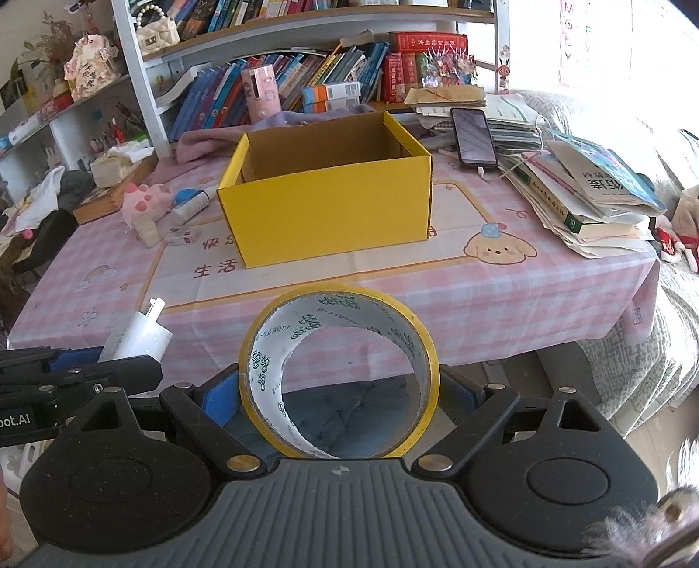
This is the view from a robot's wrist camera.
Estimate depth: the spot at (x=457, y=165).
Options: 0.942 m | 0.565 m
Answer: 0.565 m
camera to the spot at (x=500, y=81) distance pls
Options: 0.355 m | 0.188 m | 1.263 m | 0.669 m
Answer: 0.669 m
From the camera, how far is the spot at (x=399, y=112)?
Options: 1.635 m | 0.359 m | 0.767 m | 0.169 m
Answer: 0.767 m
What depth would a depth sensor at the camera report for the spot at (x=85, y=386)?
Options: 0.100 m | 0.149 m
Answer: 0.100 m
